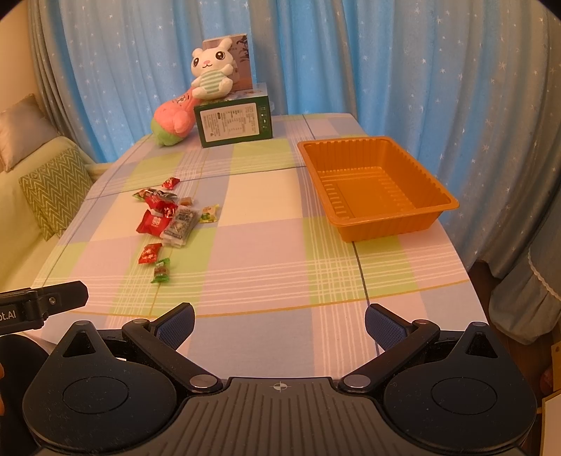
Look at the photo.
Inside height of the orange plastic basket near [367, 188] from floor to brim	0.064m
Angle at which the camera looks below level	41 degrees
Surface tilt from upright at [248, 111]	3 degrees
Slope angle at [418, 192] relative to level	75 degrees
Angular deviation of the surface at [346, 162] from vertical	17 degrees
